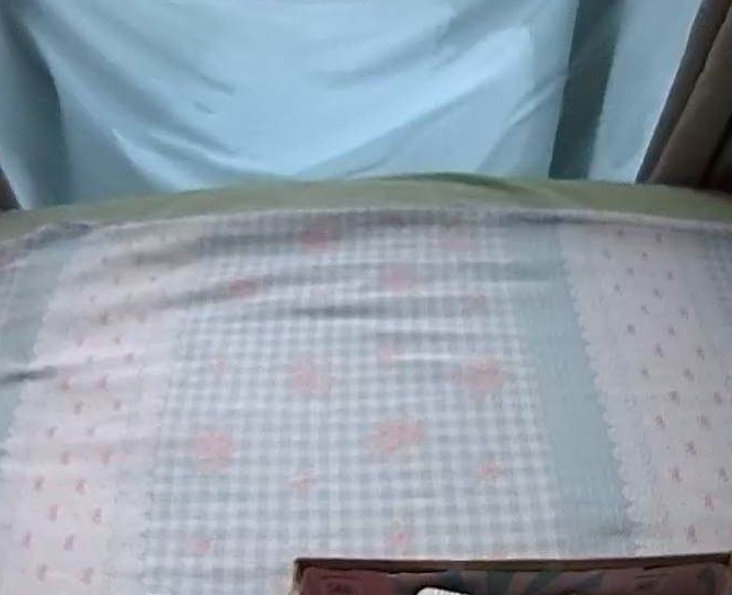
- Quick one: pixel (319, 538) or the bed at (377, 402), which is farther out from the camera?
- the bed at (377, 402)
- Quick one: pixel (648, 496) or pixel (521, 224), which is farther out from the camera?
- pixel (521, 224)
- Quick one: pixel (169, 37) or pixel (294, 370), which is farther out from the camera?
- pixel (169, 37)
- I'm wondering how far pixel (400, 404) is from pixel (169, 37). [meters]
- approx. 0.79 metres
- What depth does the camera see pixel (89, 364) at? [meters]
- approx. 0.71 metres
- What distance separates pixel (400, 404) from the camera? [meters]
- approx. 0.67 metres
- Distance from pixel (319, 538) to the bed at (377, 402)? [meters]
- approx. 0.17 metres
